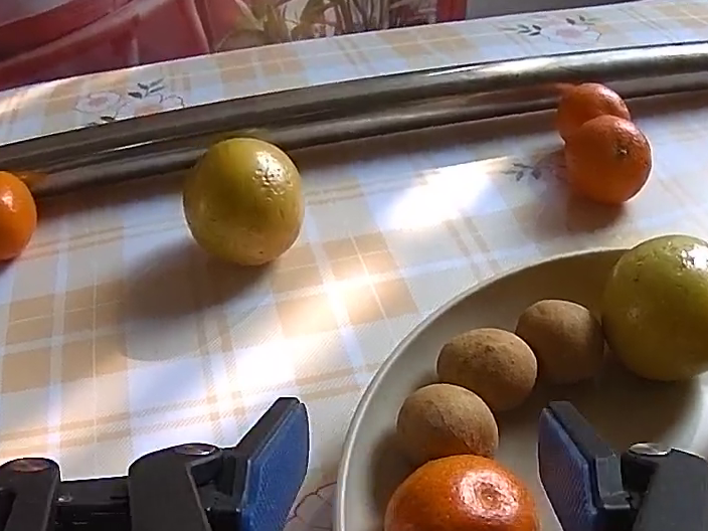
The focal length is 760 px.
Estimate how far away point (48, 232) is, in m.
0.304
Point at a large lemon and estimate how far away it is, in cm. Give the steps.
Position in the image: (240, 195)
Opposite edges: (243, 137), (243, 263)
Apparent span = 263 - 137 = 126 px
Actual span ≈ 4.7 cm
Depth = focal length × actual span / apparent span = 760 × 4.7 / 126 = 28.3 cm
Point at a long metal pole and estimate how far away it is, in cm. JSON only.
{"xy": [441, 95], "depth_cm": 35.7}
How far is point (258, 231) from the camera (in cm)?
26.9
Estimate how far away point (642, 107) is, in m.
0.394
